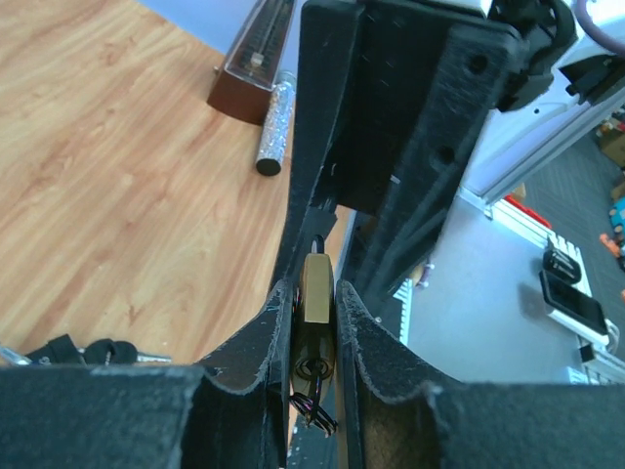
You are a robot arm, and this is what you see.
Input: What depth does the camera see the point at [487, 234] at?
Output: Around 0.84m
Input: Depth check: which is nearer the camera, the point at [83, 83] or the point at [405, 125]?
Output: The point at [405, 125]
Input: Of the point at [351, 365] and the point at [174, 107], which has the smaller depth?
Output: The point at [351, 365]
Input: Report the depth value at the point at [120, 55].
Output: Around 0.64m
Input: What's the distance from my viewpoint to the point at [198, 269]?
Output: Around 0.50m
Input: How distant is the point at [351, 365] from the point at [405, 125]?
Output: Around 0.12m
